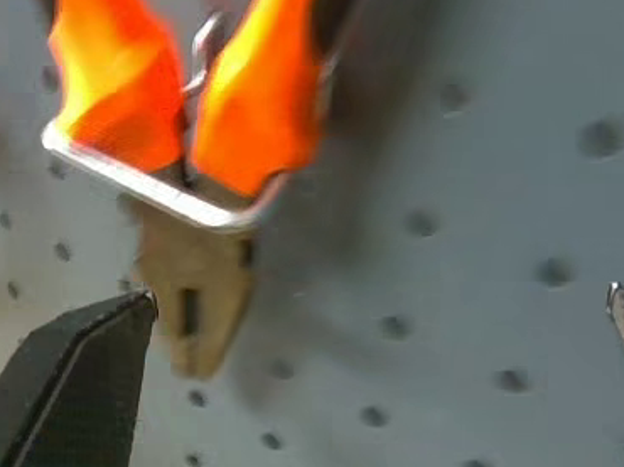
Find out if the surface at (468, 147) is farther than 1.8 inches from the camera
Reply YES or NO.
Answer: YES
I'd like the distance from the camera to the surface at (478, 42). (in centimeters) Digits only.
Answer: 10.3
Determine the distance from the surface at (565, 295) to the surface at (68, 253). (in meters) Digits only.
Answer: 0.127
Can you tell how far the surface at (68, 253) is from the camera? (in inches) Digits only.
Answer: 7.0
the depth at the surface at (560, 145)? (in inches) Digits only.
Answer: 4.1
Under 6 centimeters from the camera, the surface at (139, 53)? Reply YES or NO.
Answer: NO
